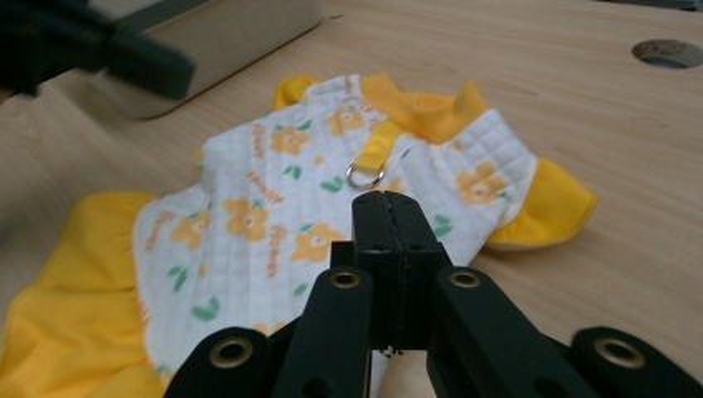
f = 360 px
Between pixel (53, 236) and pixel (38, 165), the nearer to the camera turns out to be pixel (53, 236).
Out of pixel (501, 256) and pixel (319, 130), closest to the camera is pixel (501, 256).
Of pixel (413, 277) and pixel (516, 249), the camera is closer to pixel (413, 277).
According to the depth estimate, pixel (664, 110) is 9.8 in from the camera.
